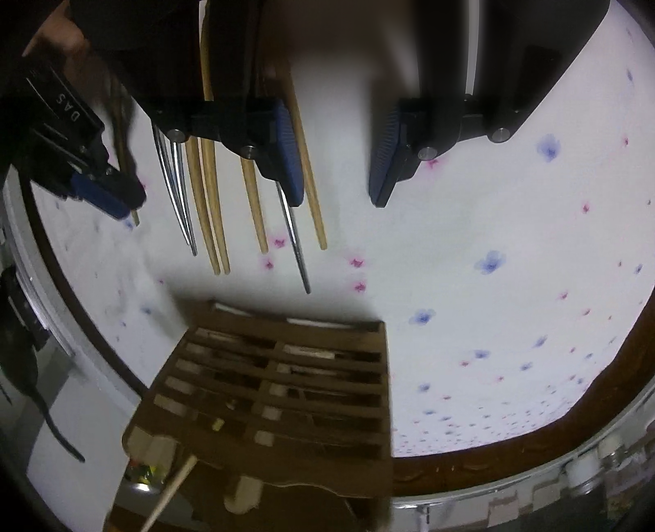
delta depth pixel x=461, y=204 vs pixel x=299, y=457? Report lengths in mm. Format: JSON {"answer_mm": 31}
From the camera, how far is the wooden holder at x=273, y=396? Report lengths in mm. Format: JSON {"answer_mm": 121}
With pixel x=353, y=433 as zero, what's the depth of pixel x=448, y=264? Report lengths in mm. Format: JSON {"answer_mm": 37}
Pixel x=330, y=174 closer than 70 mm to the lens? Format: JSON {"answer": false}
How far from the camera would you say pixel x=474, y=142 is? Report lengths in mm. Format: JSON {"answer_mm": 103}
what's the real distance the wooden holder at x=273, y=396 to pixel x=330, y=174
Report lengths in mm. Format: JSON {"answer_mm": 121}
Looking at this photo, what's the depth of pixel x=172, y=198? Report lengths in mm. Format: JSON {"answer_mm": 138}
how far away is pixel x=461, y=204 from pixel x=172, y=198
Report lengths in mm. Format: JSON {"answer_mm": 178}
